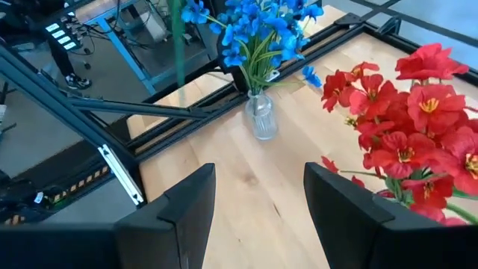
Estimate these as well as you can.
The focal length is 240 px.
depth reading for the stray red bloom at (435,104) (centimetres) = 16.3
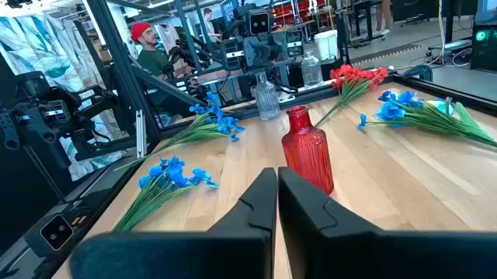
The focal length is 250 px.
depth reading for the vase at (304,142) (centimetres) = 30.2
